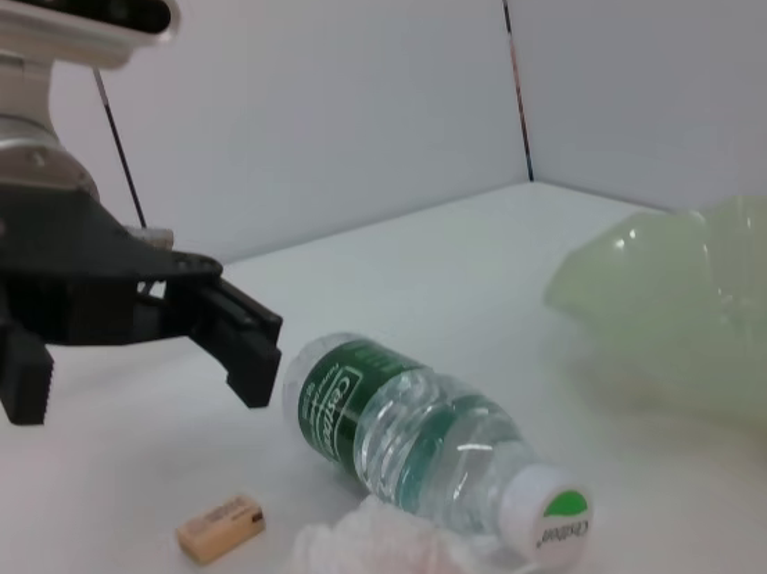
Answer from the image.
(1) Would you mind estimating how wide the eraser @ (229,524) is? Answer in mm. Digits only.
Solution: 19
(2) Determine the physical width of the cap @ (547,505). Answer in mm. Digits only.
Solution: 33
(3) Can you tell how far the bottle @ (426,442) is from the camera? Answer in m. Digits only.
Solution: 0.328
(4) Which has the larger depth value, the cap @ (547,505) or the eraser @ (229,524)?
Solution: eraser
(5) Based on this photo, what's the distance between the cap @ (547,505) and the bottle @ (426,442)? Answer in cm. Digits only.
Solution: 5.8
